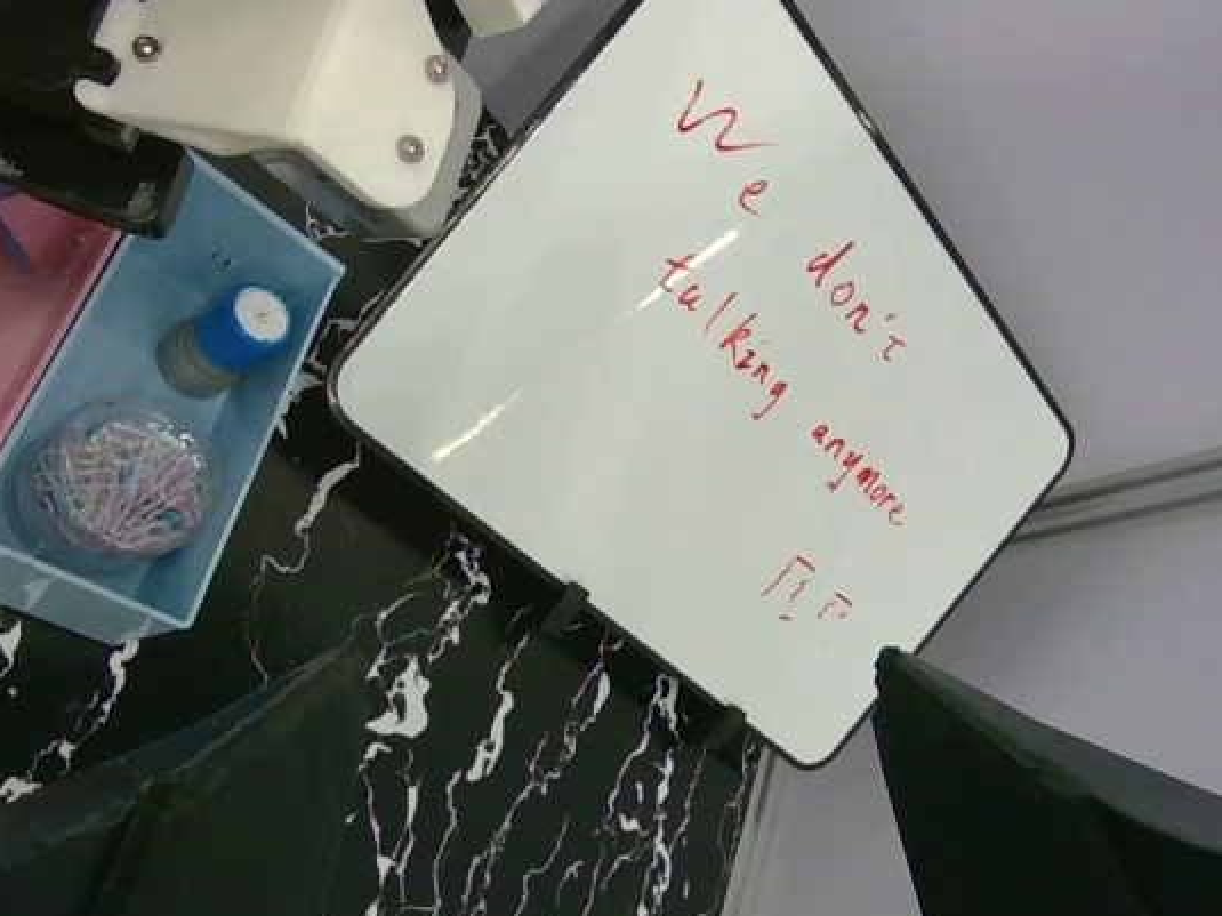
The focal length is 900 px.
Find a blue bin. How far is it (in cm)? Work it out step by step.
Position in the image: (227, 240)
Edge pixels: (43, 617), (285, 225)
Size in pixels = sqrt((285 - 43)^2 + (617 - 225)^2) = 461 px
Actual size: about 17.6 cm
Distance = focal length * actual size / size in pixels = 900 * 17.6 / 461 = 34.4 cm
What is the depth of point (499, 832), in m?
0.462
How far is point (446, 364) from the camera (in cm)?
42.4
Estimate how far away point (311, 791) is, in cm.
12.4
